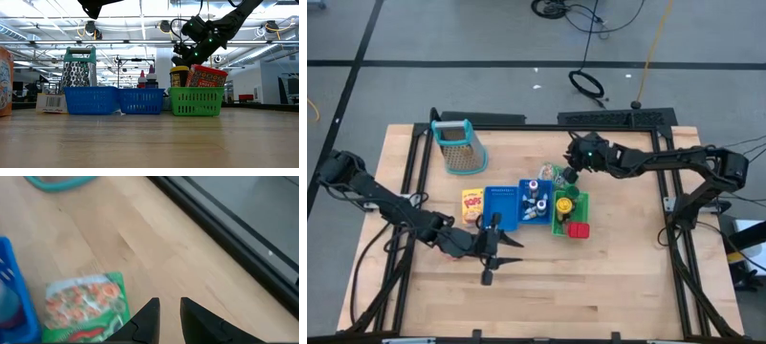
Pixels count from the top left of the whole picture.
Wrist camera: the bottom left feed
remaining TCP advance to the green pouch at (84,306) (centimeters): 4.4
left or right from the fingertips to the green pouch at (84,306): left
